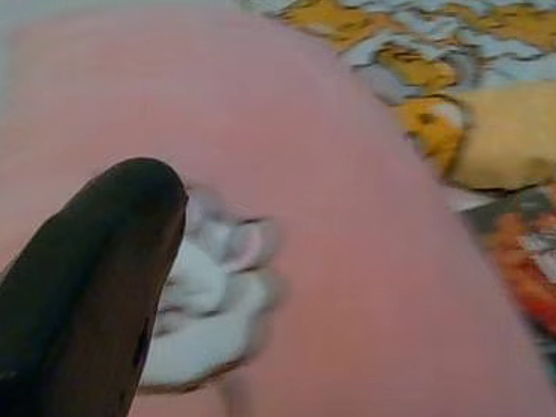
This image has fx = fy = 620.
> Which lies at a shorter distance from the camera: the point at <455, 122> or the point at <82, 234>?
point at <82, 234>
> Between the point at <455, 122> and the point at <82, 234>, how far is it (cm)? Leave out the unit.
43.8
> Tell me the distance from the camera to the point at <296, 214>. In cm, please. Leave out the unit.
23.8
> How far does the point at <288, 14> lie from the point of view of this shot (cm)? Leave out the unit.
78.1
